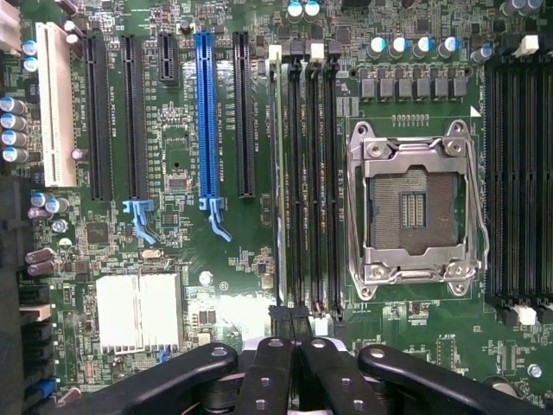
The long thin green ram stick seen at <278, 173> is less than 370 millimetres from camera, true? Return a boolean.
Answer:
true
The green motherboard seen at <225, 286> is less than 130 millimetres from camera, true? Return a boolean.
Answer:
false
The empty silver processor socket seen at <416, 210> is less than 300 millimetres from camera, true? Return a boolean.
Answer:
true
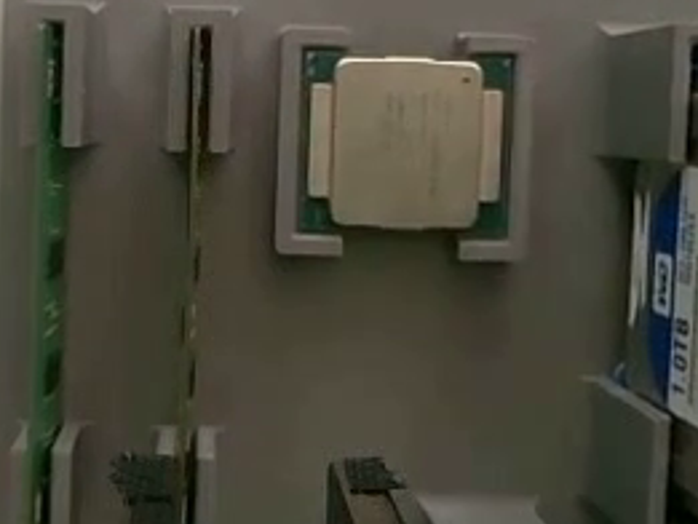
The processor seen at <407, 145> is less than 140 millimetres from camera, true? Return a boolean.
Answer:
false
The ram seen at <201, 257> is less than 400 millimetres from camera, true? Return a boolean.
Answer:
true
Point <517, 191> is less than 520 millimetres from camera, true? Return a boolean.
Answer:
true
